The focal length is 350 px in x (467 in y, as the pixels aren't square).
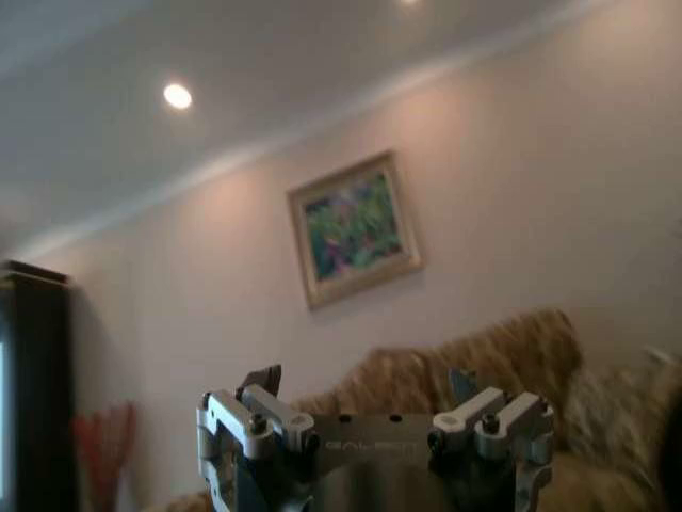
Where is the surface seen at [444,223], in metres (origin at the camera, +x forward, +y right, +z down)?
(2.255, 0.659, -0.194)

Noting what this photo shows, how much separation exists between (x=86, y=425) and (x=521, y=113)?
125.89 inches

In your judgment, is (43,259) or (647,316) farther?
(43,259)

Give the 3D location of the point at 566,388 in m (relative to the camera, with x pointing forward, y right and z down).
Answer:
(1.651, 1.070, 0.452)

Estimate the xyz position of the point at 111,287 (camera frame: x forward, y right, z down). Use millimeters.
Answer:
(2571, -1735, 136)

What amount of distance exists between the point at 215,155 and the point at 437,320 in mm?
1826

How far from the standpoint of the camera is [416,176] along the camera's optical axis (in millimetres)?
2338

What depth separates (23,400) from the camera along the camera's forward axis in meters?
2.120

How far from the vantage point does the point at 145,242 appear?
259.1cm

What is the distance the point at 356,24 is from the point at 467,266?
135.8 centimetres

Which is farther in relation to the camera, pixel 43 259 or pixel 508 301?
pixel 43 259

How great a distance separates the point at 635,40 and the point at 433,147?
4.578 feet

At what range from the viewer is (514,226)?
85.85 inches

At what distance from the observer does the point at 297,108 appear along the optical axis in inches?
98.66

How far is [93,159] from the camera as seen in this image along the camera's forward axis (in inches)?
93.95

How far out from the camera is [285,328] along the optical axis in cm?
229.6

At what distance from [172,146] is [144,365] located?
1.182 m

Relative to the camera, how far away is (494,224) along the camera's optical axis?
7.223ft

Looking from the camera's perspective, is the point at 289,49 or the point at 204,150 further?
the point at 204,150

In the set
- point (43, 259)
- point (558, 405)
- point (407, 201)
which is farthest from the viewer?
point (43, 259)

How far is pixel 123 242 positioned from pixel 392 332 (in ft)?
6.841

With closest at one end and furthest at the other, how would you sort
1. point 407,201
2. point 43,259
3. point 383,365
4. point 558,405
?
point 558,405
point 383,365
point 407,201
point 43,259

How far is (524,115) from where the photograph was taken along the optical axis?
228.3 centimetres
